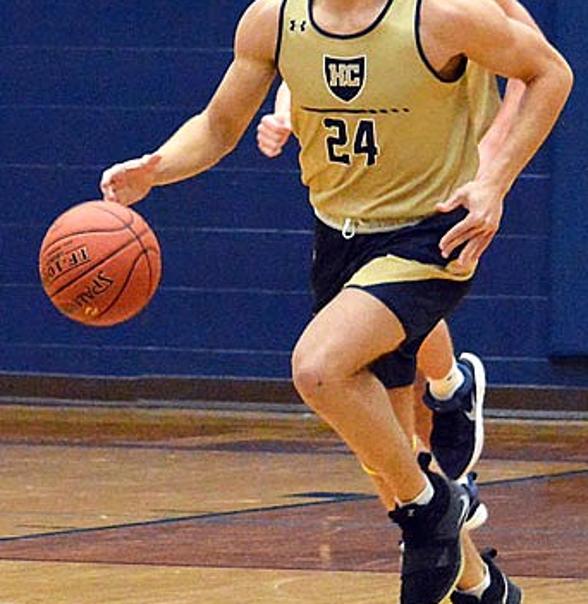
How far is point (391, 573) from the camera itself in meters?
14.0

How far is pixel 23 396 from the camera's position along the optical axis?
24.0 metres

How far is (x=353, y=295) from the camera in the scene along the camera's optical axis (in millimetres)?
10704

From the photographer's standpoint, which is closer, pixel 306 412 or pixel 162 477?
pixel 162 477

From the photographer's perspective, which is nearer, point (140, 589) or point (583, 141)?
point (140, 589)

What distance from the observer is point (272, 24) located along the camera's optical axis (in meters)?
11.2

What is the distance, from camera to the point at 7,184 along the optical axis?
78.3 ft

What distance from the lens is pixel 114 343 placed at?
23734 millimetres

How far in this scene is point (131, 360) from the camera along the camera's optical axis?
2370 cm

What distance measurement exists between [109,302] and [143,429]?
31.6ft

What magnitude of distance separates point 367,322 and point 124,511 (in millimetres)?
6272

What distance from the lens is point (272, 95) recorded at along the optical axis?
24116 mm

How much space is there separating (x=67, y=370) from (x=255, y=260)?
3.45ft

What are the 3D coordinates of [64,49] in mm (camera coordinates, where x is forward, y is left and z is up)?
(23623, 1017, 1119)

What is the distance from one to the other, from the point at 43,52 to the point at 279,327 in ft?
5.36

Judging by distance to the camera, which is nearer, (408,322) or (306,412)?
(408,322)

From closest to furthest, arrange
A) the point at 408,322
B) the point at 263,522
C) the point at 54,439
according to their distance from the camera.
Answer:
the point at 408,322 < the point at 263,522 < the point at 54,439

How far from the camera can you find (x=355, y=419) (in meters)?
10.4

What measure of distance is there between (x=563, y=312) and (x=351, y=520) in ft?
21.3

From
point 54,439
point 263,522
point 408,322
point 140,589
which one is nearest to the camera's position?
point 408,322

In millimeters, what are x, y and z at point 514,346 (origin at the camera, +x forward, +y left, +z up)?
(22856, -947, -192)

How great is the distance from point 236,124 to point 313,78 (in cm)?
48

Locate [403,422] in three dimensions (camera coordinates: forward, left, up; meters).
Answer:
(11.02, -0.23, -0.25)
